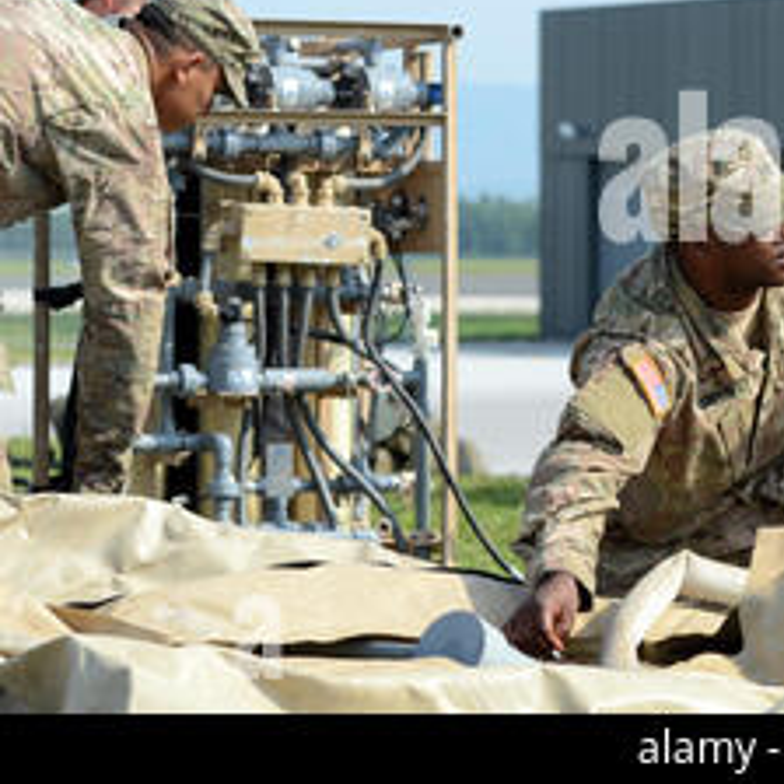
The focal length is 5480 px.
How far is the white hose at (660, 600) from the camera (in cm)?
865.2
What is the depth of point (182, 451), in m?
14.297
